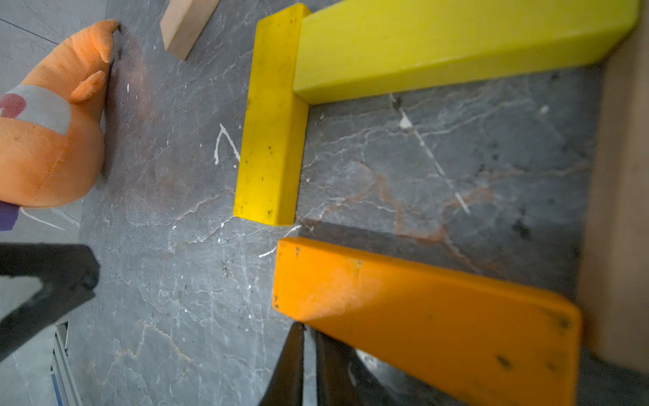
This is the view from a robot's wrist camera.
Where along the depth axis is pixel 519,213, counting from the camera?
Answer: approx. 6.4 centimetres
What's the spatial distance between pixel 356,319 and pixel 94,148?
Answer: approx. 34.9 centimetres
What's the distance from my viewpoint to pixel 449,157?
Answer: approx. 7.4 centimetres
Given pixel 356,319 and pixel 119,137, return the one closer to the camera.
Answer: pixel 356,319
